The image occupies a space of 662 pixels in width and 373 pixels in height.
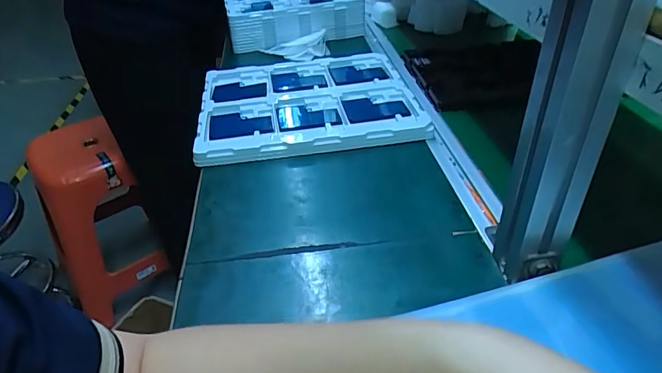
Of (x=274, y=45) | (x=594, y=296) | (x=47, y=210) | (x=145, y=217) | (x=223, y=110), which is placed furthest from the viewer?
(x=145, y=217)

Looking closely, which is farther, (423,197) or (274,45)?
(274,45)

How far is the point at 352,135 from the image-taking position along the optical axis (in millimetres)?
602

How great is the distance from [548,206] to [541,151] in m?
0.05

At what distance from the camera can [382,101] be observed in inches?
26.82

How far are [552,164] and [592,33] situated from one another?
0.316ft

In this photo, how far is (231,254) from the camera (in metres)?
0.46

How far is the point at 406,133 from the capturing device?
1.983ft

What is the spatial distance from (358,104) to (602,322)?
0.44 metres

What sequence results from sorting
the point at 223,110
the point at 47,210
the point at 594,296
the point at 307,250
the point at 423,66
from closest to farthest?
the point at 594,296 < the point at 307,250 < the point at 223,110 < the point at 423,66 < the point at 47,210

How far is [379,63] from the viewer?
0.77m

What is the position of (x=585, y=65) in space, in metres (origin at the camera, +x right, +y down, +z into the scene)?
(0.164, -0.078, 0.303)

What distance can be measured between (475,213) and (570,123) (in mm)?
183

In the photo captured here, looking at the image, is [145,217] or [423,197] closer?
[423,197]

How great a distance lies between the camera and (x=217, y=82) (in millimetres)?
757

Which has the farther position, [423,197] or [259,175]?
[259,175]

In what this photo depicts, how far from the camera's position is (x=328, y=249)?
45.1 centimetres

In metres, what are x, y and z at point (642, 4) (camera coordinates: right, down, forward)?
(0.183, -0.108, 0.278)

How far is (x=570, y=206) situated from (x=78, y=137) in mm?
1181

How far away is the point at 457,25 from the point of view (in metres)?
0.97

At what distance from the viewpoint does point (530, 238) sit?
1.273ft

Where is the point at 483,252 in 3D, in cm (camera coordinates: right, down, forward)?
(14.5, 6.2, 44.4)

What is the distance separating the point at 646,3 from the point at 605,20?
21mm
